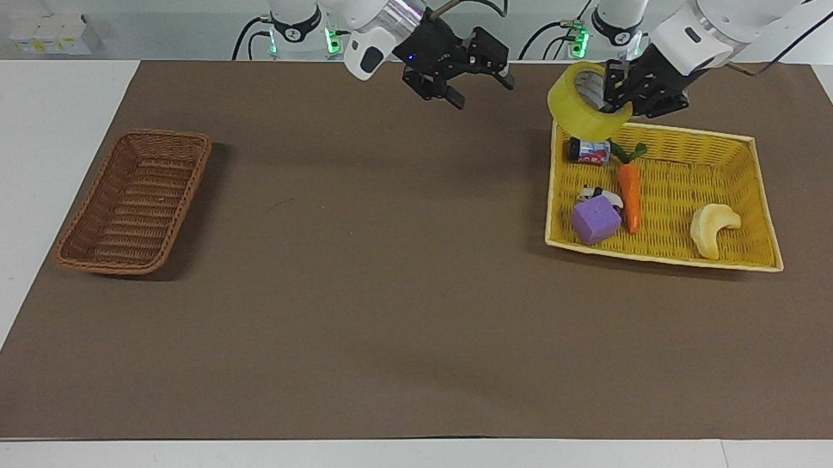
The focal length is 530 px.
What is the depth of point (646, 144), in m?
1.064
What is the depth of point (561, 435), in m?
0.777
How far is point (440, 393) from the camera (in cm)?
80.5
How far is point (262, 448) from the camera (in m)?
0.772
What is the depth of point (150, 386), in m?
0.817
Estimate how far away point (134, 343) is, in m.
0.855
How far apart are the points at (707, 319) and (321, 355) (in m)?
0.641
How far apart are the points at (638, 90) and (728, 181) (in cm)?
46.9
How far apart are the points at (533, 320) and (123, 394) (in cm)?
65.2
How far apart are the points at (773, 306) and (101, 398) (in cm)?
109.8
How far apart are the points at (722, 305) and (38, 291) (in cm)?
117.0
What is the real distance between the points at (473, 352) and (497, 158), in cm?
39.5
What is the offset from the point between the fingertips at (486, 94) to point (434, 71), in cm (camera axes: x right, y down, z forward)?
-7.3, -2.4, -5.4
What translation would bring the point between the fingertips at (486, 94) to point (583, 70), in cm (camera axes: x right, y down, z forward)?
14.1, -3.5, 0.3
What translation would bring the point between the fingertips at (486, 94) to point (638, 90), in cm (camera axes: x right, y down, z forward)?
19.9, 0.1, -5.4
